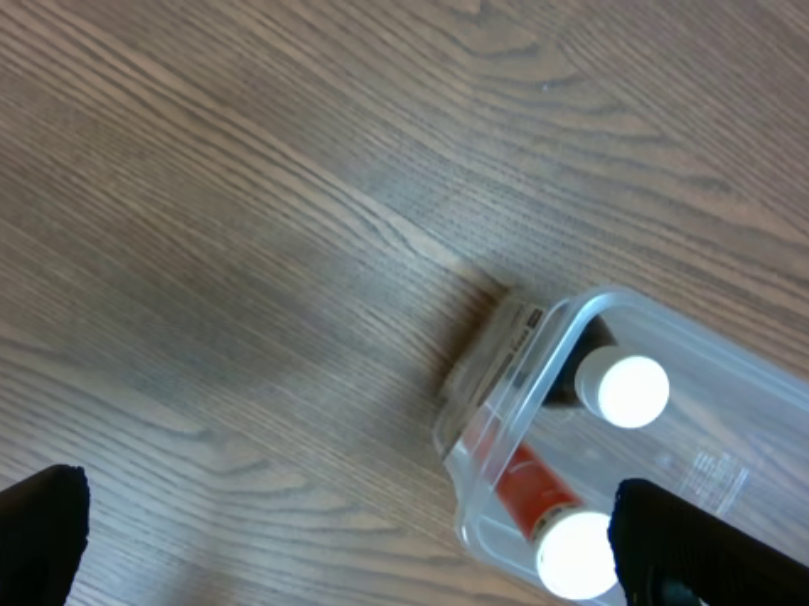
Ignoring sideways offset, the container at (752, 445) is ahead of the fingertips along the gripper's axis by 21 centimetres.
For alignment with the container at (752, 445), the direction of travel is right.
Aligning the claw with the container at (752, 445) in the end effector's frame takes 27 centimetres right and 17 centimetres down.
